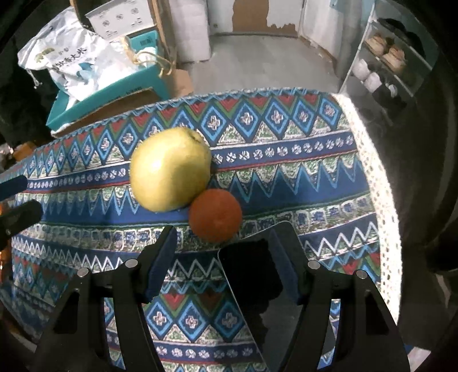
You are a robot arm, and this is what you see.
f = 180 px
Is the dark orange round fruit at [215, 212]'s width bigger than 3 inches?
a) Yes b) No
b)
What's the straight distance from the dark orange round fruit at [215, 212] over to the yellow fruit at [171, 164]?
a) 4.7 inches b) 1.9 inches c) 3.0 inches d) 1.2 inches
b)
